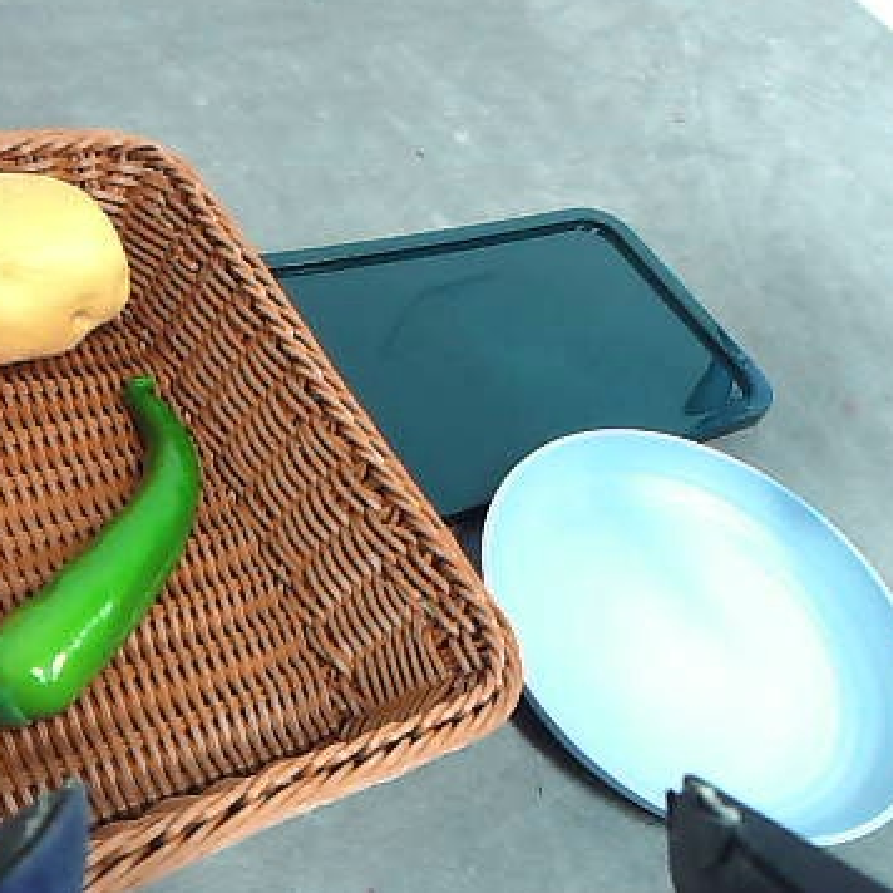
Rotating the picture 90 degrees counterclockwise, which would sit farther right, the green pepper at (91, 603) or the potato? Answer in JSON.
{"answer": "the green pepper"}

With x growing to the right, is centre_x minus the green pepper at (91, 603)'s x less than zero? Answer in JSON.
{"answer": "no"}

Which way should the camera pan to bring the potato to the centre of the view, right or left? Answer in JSON.
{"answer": "left"}

